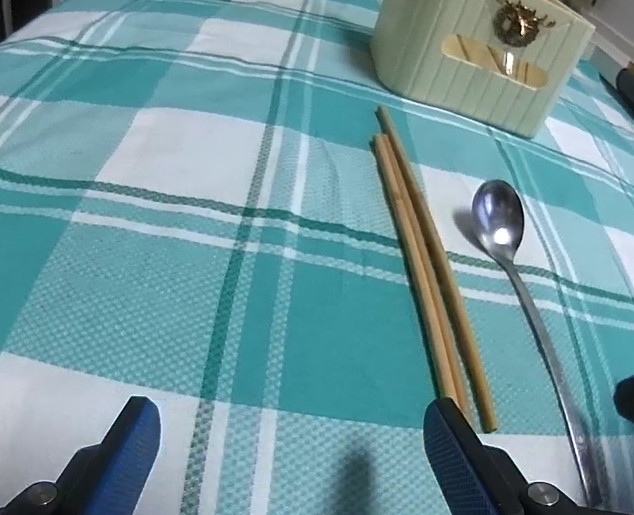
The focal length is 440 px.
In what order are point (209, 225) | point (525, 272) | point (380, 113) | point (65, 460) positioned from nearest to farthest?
point (65, 460) → point (209, 225) → point (525, 272) → point (380, 113)

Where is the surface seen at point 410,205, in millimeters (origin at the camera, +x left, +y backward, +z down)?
(-50, -236, -29)

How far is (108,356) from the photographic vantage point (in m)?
0.14

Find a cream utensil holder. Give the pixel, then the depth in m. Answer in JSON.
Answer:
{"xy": [480, 36], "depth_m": 0.289}

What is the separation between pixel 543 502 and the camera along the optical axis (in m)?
0.07

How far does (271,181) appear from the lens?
0.22 meters

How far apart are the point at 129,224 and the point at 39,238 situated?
1.62 inches

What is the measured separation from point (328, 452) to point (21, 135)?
0.758ft

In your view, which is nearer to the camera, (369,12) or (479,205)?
(479,205)

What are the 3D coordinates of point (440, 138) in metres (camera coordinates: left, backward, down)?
(-0.088, -0.301, -0.085)

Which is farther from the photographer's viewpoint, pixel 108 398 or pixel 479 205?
pixel 479 205

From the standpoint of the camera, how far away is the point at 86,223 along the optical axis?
177mm

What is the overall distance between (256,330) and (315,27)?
0.35 meters

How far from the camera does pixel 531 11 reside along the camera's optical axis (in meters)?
0.27

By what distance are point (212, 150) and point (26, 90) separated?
0.15 m

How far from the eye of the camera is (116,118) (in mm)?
232

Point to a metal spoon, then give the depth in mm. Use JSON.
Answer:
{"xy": [502, 230], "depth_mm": 223}

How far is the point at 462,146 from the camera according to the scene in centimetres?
30.3

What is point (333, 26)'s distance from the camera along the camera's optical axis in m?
0.42
